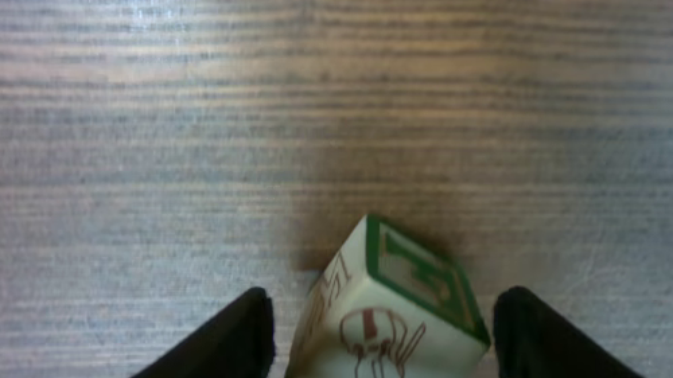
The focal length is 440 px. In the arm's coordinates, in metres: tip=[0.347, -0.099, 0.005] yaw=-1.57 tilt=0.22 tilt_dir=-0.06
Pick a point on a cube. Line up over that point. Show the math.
Cube: pixel (392, 336)
Going straight down, the gripper lands at: (387, 310)
Error right in the picture ≈ 0.001 m
Error up in the picture ≈ 0.002 m
Picture right, in the arm's axes = (cos(yaw), sin(yaw)) = (cos(-1.57), sin(-1.57)) = (0.001, -1.000)
Picture up, in the arm's axes = (-sin(yaw), cos(yaw)) = (1.000, 0.001)
Move = error right · picture right + error up · picture up = 0.001 · (0.001, -1.000) + 0.002 · (1.000, 0.001) = (0.002, -0.001) m
Target = tip + move = (0.347, -0.099) + (0.002, -0.001) = (0.349, -0.100) m
Length of the move = √(0.002² + (-0.001)²) = 0.002 m
Lined up to begin with (within 0.02 m)? 0.002 < 0.02, so yes
